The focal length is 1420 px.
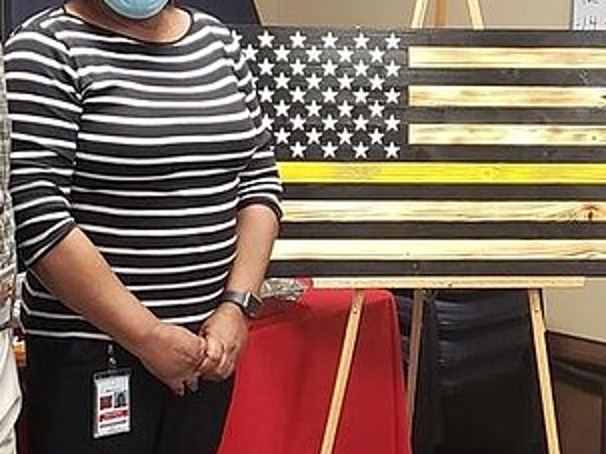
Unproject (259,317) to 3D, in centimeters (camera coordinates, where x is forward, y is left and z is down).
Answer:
(287, 9, 18)

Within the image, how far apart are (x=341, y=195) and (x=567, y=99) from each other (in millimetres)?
464

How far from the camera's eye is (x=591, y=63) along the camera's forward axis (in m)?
2.65

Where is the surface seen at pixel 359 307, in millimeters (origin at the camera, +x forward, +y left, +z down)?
(2747, -108, 154)

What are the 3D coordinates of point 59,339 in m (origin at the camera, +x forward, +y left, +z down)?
(2.27, 0.37, 0.17)

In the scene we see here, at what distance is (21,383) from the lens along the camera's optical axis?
2.47m

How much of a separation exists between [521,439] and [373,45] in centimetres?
150

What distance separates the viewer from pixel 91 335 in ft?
7.41

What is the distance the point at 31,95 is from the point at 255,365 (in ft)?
2.97

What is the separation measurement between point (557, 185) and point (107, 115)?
91cm

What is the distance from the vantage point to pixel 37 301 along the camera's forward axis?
230cm

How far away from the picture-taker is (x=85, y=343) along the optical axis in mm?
2261

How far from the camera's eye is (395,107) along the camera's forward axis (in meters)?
2.66

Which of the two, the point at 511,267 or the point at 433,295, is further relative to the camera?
the point at 433,295

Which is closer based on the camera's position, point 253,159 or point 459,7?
point 253,159

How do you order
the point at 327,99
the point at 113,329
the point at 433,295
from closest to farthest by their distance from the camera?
the point at 113,329 → the point at 327,99 → the point at 433,295

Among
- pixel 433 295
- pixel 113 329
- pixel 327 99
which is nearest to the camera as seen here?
pixel 113 329

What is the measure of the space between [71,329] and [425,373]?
4.69ft

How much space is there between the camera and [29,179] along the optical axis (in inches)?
85.1

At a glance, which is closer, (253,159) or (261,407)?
(253,159)

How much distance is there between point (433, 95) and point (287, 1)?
1.98 meters

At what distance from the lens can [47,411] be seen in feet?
7.54

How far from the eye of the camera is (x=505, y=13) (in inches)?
156
